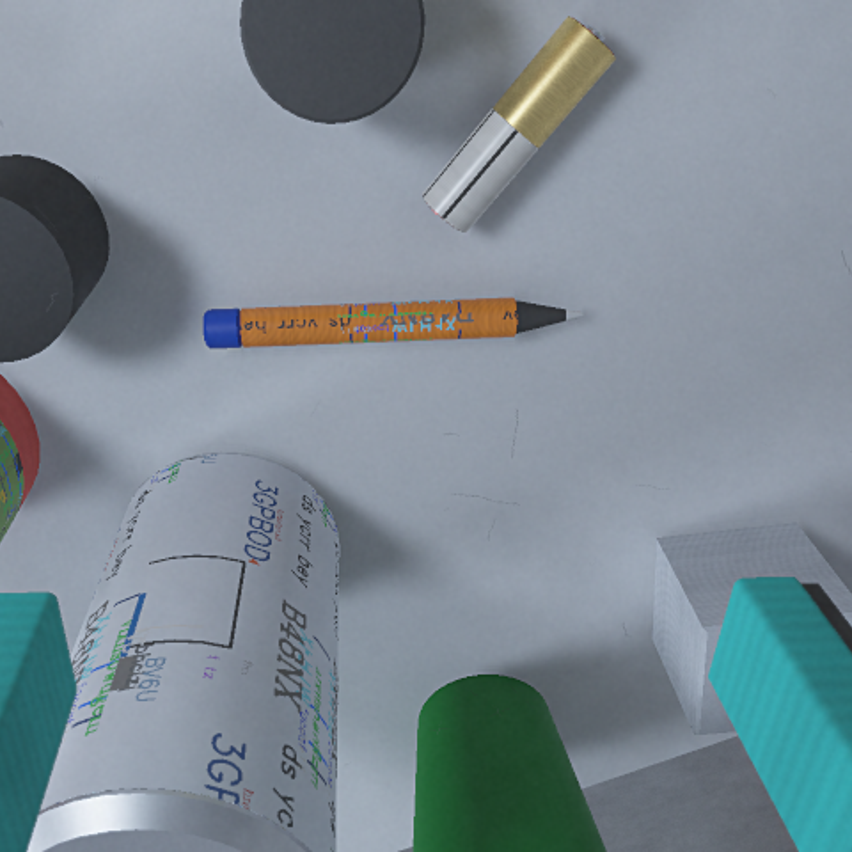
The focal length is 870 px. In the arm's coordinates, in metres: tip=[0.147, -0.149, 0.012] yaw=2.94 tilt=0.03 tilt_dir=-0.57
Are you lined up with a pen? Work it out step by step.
Pen: at (377, 322)
Spot straight below the gripper: (374, 342)
Gap right in the picture: about 0.001 m
Gap up in the picture: about 0.006 m
Picture right, in the arm's axes = (cos(yaw), sin(yaw)) = (cos(2.94), sin(2.94)) = (-0.980, 0.200)
Picture up, in the arm's axes = (-sin(yaw), cos(yaw)) = (-0.200, -0.980)
Move = gap right * picture right + gap up * picture up = 0.001 * (-0.980, 0.200) + 0.006 * (-0.200, -0.980) = (-0.002, -0.006) m
Target = tip + move = (0.147, -0.149) + (-0.002, -0.006) = (0.145, -0.155) m
Length of the move = sqrt((-0.002)^2 + (-0.006)^2) = 0.006 m
Lined up (within 0.02 m)? 0.006 < 0.02, so yes
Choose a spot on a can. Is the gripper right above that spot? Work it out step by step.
Can: at (206, 673)
Spot straight below the gripper: (374, 342)
Gap right in the picture: about -0.035 m
Gap up in the picture: about -0.037 m
Picture right, in the arm's axes = (cos(yaw), sin(yaw)) = (cos(2.94), sin(2.94)) = (-0.980, 0.200)
Picture up, in the arm's axes = (-sin(yaw), cos(yaw)) = (-0.200, -0.980)
Move = gap right * picture right + gap up * picture up = -0.035 * (-0.980, 0.200) + (-0.037) * (-0.200, -0.980) = (0.042, 0.029) m
Target = tip + move = (0.147, -0.149) + (0.042, 0.029) = (0.189, -0.120) m
Length of the move = sqrt(0.042^2 + 0.029^2) = 0.051 m
Lined up (within 0.02 m)? 0.051 >= 0.02, so no
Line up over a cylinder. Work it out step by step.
Cylinder: at (332, 54)
Spot straight below the gripper: (374, 342)
Gap right in the picture: about -0.010 m
Gap up in the picture: about 0.073 m
Picture right, in the arm's axes = (cos(yaw), sin(yaw)) = (cos(2.94), sin(2.94)) = (-0.980, 0.200)
Picture up, in the arm's axes = (-sin(yaw), cos(yaw)) = (-0.200, -0.980)
Move = gap right * picture right + gap up * picture up = -0.010 * (-0.980, 0.200) + 0.073 * (-0.200, -0.980) = (-0.005, -0.074) m
Target = tip + move = (0.147, -0.149) + (-0.005, -0.074) = (0.142, -0.223) m
Length of the move = sqrt((-0.005)^2 + (-0.074)^2) = 0.074 m
Already lined up (within 0.02 m)? 0.074 >= 0.02, so no
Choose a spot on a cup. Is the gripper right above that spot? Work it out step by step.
Cup: at (496, 774)
Spot straight below the gripper: (374, 342)
Gap right in the picture: about 0.036 m
Gap up in the picture: about -0.122 m
Picture right, in the arm's axes = (cos(yaw), sin(yaw)) = (cos(2.94), sin(2.94)) = (-0.980, 0.200)
Picture up, in the arm's axes = (-sin(yaw), cos(yaw)) = (-0.200, -0.980)
Move = gap right * picture right + gap up * picture up = 0.036 * (-0.980, 0.200) + (-0.122) * (-0.200, -0.980) = (-0.011, 0.127) m
Target = tip + move = (0.147, -0.149) + (-0.011, 0.127) = (0.136, -0.022) m
Length of the move = sqrt((-0.011)^2 + 0.127^2) = 0.127 m
Lined up (within 0.02 m)? 0.127 >= 0.02, so no
